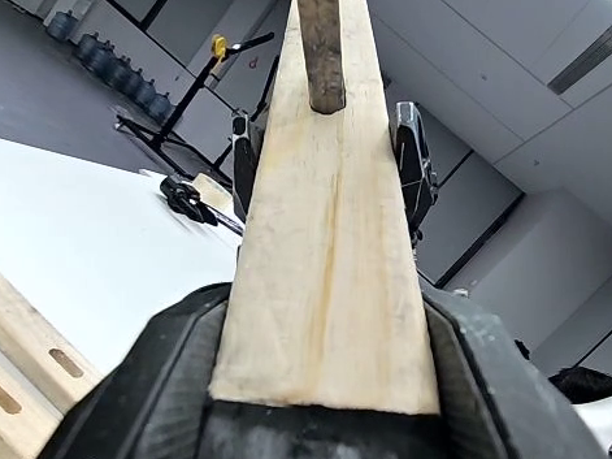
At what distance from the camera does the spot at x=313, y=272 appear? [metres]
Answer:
The spot at x=313, y=272 sits about 0.085 metres away.
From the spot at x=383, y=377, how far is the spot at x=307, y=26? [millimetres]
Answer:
Around 93 millimetres.
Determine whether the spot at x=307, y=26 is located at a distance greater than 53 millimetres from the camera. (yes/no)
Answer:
yes
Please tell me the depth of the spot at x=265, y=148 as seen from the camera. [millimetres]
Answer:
Maybe 116 millimetres.
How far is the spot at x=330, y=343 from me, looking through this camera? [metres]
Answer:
The camera is 0.072 metres from the spot at x=330, y=343.
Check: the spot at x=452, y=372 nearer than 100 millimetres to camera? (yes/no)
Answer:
yes
